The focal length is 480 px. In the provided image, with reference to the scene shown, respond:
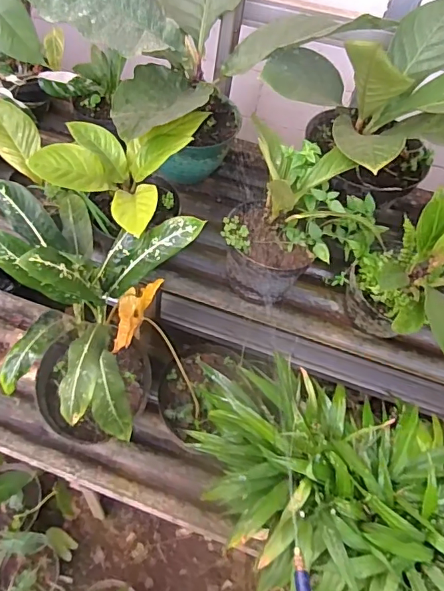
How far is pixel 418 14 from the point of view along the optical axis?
98.7cm

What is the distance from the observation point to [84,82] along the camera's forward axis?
100.4cm

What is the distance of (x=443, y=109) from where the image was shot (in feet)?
2.84

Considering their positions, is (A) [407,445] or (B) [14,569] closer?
(A) [407,445]

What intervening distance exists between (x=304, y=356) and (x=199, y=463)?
0.36 metres

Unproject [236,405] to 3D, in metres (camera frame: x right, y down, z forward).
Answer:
(0.021, 0.185, 0.929)

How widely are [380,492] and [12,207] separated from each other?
2.615 ft

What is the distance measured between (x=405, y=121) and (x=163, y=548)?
1351mm

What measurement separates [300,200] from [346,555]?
0.59 m

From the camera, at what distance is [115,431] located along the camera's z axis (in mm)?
927

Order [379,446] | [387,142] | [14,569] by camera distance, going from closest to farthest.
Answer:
1. [387,142]
2. [379,446]
3. [14,569]

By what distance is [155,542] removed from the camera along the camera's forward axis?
154.9 centimetres

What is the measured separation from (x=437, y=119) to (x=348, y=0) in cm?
66.9

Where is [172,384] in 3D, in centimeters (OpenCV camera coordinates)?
(-11.7, 18.0, 110.9)

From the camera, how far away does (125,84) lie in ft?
2.73

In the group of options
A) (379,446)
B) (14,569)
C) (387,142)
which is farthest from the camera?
(14,569)

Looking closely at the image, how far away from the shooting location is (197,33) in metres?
0.99

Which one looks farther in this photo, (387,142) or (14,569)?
(14,569)

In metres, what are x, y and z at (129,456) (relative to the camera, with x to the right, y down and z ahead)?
(-0.220, 0.351, 1.172)

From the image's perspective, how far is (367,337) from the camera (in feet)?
3.37

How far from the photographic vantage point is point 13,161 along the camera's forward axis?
0.95 m

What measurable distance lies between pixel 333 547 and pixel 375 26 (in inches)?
35.12
